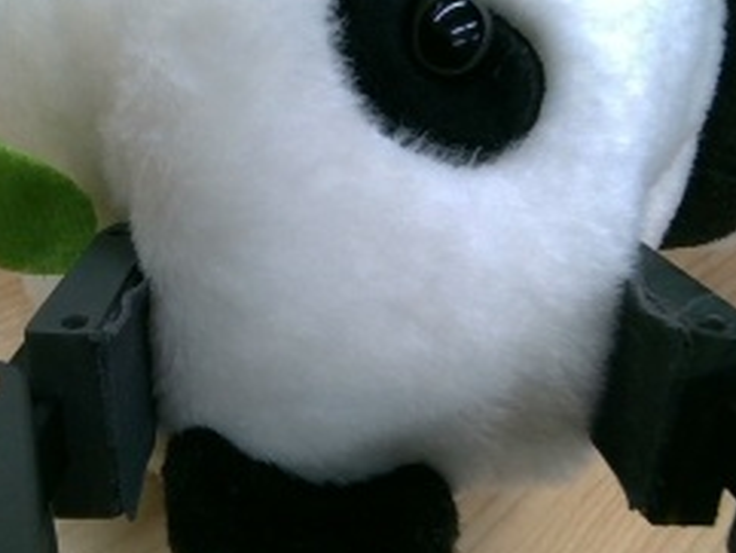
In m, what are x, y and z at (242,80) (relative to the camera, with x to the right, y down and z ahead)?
(-0.015, -0.023, 0.077)

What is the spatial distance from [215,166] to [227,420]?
3.1cm

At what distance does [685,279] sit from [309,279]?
0.148 feet

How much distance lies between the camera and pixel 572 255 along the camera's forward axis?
0.079 meters

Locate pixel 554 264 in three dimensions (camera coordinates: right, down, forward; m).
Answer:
(0.022, -0.002, 0.082)

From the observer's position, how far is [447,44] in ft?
0.260

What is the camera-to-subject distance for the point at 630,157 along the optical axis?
8.5 cm

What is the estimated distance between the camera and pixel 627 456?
8.2 cm

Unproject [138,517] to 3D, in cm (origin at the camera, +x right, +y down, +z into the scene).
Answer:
(-4.3, 4.5, 12.1)

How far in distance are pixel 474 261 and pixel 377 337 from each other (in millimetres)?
15

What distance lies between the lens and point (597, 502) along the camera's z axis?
158 millimetres

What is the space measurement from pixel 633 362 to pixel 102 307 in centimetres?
6.0

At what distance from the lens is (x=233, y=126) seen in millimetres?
78

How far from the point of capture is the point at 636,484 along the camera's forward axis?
80 millimetres

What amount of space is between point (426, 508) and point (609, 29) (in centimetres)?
6.0

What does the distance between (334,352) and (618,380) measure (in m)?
0.034

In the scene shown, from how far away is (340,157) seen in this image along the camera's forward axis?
7.8 cm

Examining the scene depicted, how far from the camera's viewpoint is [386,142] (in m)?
0.079
